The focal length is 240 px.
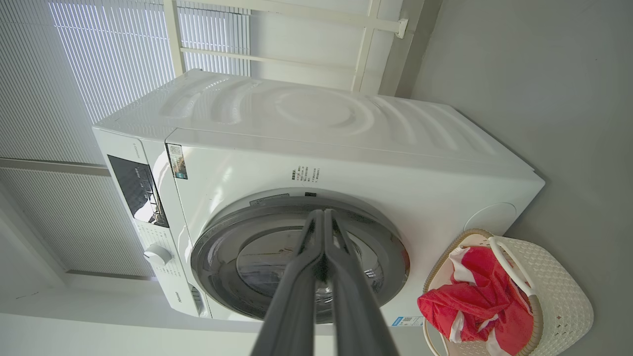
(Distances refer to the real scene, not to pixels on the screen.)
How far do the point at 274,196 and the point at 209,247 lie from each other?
0.176 m

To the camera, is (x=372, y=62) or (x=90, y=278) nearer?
(x=372, y=62)

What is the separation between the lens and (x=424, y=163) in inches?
17.04

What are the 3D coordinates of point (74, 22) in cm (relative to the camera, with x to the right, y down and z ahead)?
(-109.6, -70.7, 105.5)

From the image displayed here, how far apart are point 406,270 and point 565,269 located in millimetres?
271

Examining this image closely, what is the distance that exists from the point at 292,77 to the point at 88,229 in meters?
1.820

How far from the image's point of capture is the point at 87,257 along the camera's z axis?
1865mm

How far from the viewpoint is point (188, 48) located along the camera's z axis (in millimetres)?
1103

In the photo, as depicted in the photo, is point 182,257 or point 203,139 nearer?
point 203,139

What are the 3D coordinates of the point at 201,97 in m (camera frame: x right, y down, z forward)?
(-0.258, -0.182, 0.555)

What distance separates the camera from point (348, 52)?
1161 mm

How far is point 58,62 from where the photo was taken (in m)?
1.140

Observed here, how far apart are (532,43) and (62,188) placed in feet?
7.742

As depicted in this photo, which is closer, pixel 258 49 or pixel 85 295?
pixel 258 49

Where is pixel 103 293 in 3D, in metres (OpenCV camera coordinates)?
(-1.631, 0.910, 1.823)

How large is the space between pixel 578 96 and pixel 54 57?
1936mm

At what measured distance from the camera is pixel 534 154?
0.489 m

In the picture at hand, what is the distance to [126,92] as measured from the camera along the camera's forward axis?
123.7cm

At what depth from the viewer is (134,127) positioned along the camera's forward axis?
16.37 inches

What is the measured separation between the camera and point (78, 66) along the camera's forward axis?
1.158m

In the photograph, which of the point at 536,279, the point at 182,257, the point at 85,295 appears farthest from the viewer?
the point at 85,295

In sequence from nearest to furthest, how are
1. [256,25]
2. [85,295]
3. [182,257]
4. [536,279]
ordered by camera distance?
1. [536,279]
2. [182,257]
3. [256,25]
4. [85,295]

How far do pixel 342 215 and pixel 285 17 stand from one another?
1.041 meters
